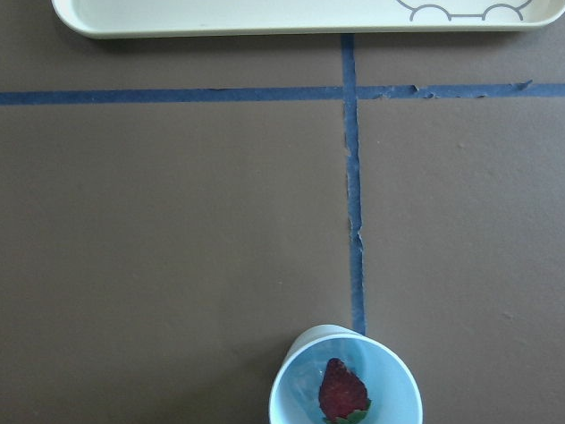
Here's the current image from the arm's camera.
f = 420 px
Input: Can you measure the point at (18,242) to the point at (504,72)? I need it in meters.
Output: Around 0.377 m, point to point.
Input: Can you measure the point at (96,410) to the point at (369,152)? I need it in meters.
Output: Around 0.266 m, point to point.
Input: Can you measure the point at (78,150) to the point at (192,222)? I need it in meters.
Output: Around 0.099 m, point to point.
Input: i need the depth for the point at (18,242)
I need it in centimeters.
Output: Maybe 29.9 cm.
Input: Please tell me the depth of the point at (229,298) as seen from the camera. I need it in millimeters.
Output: Roughly 296 mm.
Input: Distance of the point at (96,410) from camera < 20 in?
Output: yes
